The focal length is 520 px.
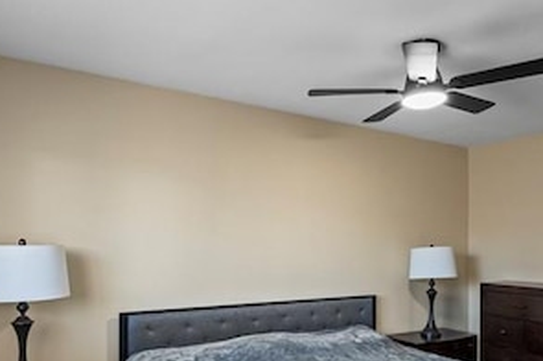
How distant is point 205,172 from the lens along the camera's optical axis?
369cm

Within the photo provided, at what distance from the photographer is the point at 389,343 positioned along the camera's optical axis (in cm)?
354

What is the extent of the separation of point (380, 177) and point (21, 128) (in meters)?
2.73

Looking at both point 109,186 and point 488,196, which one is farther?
point 488,196

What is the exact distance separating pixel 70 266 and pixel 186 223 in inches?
30.1

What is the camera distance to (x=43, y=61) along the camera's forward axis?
3234 mm

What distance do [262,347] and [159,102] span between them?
1716 mm

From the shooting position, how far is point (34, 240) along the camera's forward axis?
3089mm

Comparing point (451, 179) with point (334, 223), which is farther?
point (451, 179)

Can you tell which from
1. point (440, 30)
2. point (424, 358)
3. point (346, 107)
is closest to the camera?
point (440, 30)

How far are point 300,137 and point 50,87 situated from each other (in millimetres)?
1743

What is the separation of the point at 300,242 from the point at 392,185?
3.68 feet

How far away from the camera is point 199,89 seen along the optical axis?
361 cm

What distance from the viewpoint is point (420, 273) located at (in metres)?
4.21

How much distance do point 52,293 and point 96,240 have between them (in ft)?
2.06

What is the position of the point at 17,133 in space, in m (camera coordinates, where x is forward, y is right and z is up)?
(3.15, -1.40, 0.23)

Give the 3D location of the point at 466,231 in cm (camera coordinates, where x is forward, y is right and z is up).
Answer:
(507, 198, -52)

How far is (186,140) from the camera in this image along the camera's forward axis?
365cm

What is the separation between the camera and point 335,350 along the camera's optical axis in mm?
3293

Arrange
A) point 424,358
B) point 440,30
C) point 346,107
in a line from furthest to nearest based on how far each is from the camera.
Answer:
point 346,107, point 424,358, point 440,30

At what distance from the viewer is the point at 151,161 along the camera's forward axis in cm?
351

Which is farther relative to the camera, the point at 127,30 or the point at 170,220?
the point at 170,220

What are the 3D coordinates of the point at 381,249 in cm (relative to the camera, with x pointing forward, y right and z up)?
(443, 98, -62)
